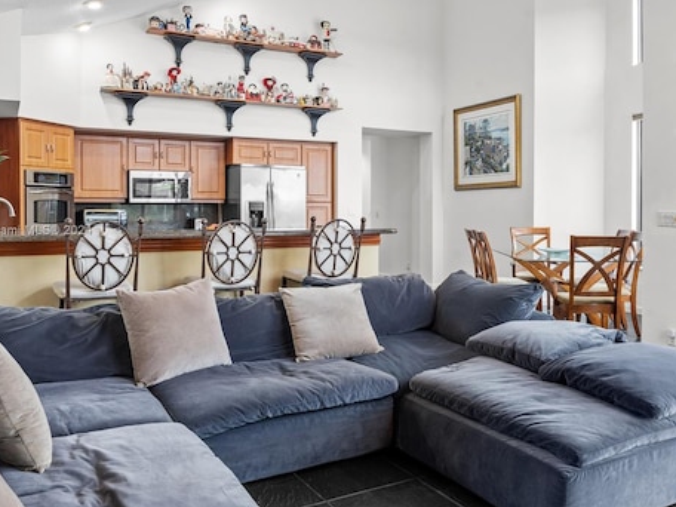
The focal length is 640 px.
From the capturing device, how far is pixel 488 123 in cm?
745

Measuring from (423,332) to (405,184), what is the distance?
17.7ft

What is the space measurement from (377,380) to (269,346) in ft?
2.21

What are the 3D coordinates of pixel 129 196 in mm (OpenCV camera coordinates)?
(-2246, -623, 7031)

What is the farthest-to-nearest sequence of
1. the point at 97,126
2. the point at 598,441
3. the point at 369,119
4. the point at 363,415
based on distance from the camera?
the point at 369,119 > the point at 97,126 > the point at 363,415 > the point at 598,441

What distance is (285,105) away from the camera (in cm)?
747

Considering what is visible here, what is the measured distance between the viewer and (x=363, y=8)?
7876 millimetres

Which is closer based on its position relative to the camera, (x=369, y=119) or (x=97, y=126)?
(x=97, y=126)

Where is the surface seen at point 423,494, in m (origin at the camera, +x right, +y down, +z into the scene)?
(0.35, 0.98, 2.62)

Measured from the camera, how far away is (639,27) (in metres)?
6.62

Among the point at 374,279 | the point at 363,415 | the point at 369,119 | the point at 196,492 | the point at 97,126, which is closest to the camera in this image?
the point at 196,492

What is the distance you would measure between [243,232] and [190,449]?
2.41 metres

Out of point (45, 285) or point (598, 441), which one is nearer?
point (598, 441)

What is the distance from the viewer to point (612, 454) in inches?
86.5

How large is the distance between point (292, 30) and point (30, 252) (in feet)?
14.7

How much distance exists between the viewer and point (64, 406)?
2469mm

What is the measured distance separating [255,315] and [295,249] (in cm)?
170

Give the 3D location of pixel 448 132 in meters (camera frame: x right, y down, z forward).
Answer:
(1.44, -1.58, 8.20)

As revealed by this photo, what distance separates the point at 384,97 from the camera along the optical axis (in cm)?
801

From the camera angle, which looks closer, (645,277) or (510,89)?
(645,277)

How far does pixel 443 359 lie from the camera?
3312 mm

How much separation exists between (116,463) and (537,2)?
642 centimetres

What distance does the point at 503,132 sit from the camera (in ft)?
23.7
